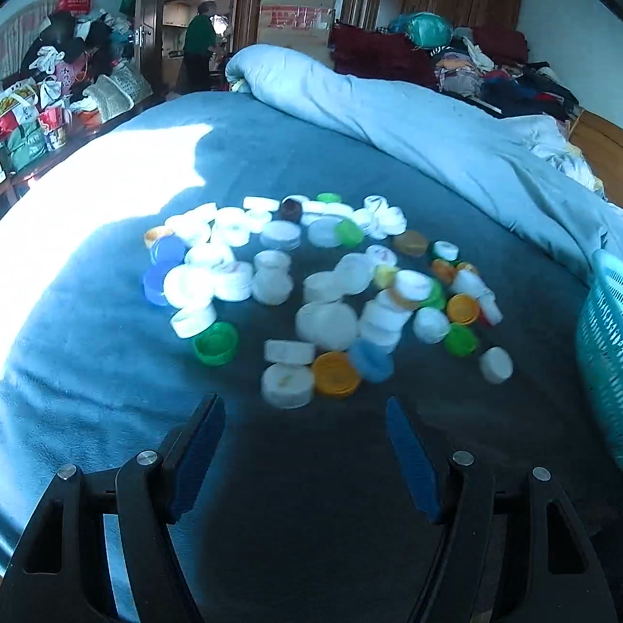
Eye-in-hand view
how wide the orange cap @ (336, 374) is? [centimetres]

Maybe 2.5 centimetres.

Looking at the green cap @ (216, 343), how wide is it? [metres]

Just about 0.031 metres.

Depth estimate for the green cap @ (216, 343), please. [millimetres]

Somewhere near 178 millimetres.

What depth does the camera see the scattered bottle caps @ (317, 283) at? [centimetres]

Around 21.3 centimetres.

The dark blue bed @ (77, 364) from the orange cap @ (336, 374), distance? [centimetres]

Straight line: 17.4 centimetres.

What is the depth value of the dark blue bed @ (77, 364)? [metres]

Looks like 0.157 metres.

